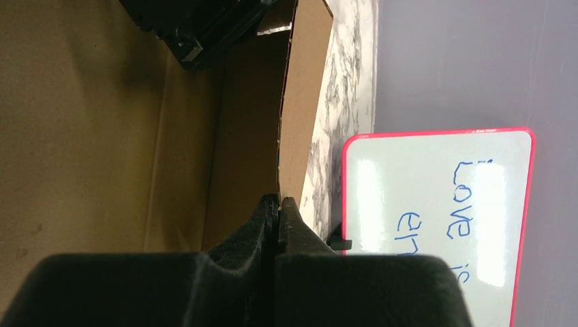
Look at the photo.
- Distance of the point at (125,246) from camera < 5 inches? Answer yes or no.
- No
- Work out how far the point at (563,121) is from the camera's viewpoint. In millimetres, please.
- 426 millimetres
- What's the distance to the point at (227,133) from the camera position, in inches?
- 8.2 inches
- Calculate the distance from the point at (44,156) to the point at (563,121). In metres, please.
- 0.591 metres
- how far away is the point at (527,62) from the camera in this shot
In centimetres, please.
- 43.5 centimetres
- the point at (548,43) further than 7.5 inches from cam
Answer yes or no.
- Yes
